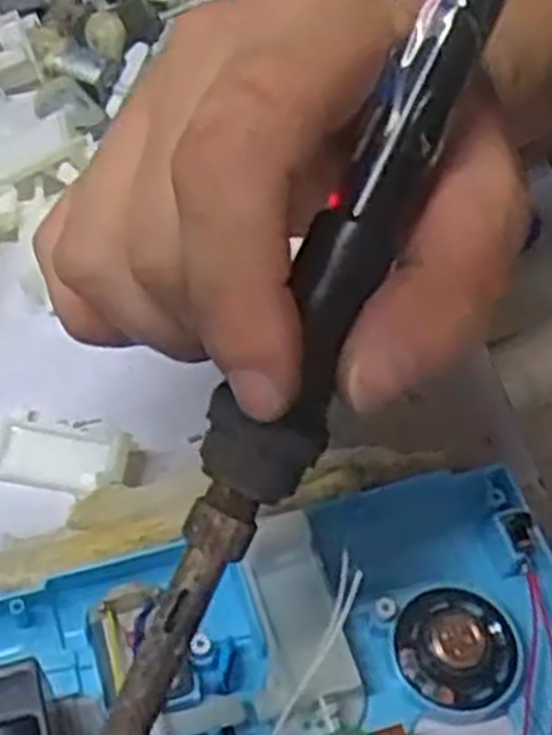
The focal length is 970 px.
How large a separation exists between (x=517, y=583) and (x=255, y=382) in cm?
11.7

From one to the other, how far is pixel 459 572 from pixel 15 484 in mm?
128

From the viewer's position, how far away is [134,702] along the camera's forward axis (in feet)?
0.588

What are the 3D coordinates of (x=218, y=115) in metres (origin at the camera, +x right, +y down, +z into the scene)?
(-0.009, -0.041, 0.157)

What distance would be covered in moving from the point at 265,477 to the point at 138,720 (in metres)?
0.051

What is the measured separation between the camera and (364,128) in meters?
0.183

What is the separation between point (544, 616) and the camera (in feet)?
0.771

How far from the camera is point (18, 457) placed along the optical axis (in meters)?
0.286

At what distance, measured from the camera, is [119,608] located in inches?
8.60

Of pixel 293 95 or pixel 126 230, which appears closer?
pixel 293 95

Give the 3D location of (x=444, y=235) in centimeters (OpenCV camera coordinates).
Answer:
(3.1, -2.5, 18.3)

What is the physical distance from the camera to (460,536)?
25.3 centimetres

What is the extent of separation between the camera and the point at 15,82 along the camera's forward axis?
0.370 m

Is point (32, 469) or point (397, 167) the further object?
point (32, 469)

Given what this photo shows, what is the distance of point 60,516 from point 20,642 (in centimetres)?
5.9

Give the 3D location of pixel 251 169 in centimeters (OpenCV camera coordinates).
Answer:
(-0.4, -3.2, 15.6)

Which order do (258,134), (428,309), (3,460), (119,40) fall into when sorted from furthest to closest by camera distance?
1. (119,40)
2. (3,460)
3. (428,309)
4. (258,134)

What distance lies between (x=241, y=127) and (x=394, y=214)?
1.64 inches

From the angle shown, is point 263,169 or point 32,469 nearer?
point 263,169

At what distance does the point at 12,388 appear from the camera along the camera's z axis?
0.302m

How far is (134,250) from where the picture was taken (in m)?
0.181

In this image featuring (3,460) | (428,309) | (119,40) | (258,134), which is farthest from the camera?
(119,40)

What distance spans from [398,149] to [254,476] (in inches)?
2.60
